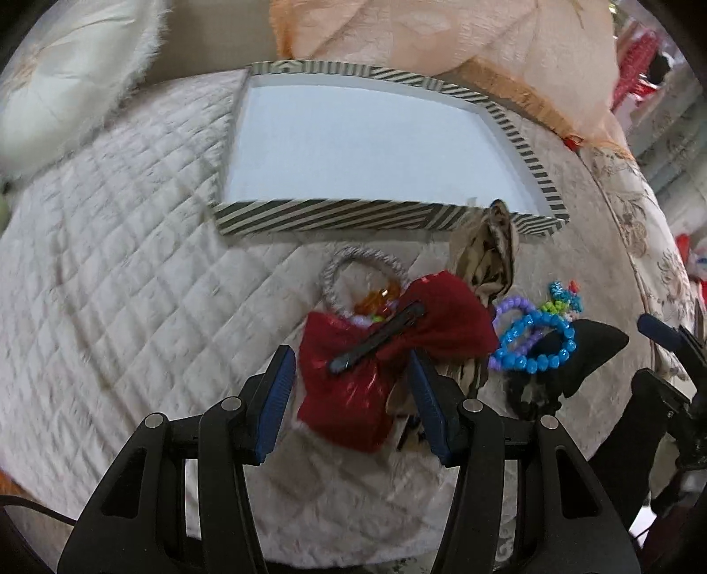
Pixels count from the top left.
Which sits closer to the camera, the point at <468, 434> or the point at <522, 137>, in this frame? Pretty sure it's the point at <468, 434>.
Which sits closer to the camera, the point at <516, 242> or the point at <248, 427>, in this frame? Pretty sure it's the point at <248, 427>.
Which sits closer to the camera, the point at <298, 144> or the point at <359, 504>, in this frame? Pretty sure it's the point at <359, 504>.
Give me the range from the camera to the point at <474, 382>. It's 4.7 inches away.
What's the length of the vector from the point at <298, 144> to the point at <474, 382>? About 9.0 inches.
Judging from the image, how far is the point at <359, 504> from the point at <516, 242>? Just about 6.8 inches.
